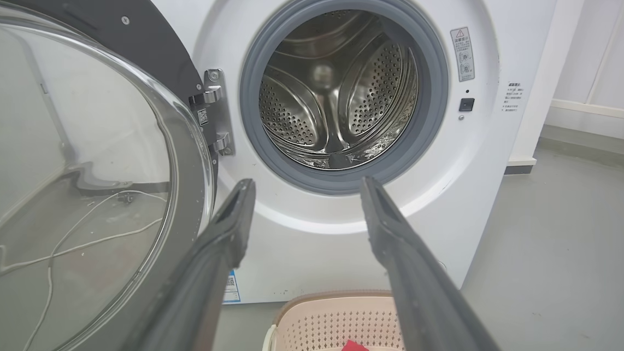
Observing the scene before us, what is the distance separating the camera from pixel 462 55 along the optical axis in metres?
0.409

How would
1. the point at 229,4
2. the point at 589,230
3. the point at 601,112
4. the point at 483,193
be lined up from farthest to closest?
the point at 601,112
the point at 589,230
the point at 483,193
the point at 229,4

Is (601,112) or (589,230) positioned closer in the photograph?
(589,230)

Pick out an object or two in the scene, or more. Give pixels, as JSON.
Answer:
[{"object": "door", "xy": [75, 171]}]

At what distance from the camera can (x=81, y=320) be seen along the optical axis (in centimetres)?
26.6

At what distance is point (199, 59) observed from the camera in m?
0.398

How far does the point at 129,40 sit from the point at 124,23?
1.6 cm

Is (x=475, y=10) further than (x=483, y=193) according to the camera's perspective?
No

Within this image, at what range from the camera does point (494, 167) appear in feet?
1.596

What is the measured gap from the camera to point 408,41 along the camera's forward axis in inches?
16.06

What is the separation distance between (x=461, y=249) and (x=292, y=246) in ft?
1.223

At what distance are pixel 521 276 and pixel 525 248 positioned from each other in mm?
136

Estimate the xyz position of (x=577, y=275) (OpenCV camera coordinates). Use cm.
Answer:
(73.4, 27.9, 70.6)

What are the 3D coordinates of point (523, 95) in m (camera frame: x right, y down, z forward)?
(0.347, -0.131, 0.424)

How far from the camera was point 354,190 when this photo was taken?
0.517 m

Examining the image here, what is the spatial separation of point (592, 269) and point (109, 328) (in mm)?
1109

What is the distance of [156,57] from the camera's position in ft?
0.964

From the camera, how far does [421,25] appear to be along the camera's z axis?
386 mm
